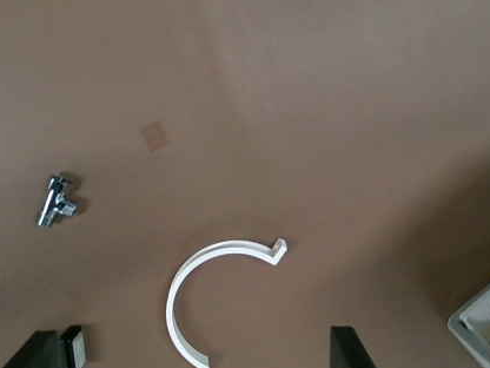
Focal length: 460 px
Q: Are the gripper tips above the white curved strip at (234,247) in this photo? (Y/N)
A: N.
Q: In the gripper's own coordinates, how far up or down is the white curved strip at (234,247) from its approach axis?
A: It's 6.4cm down.
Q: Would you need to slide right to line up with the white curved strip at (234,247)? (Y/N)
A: Y
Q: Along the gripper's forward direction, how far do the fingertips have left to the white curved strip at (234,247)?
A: 35.7cm in the pointing direction.
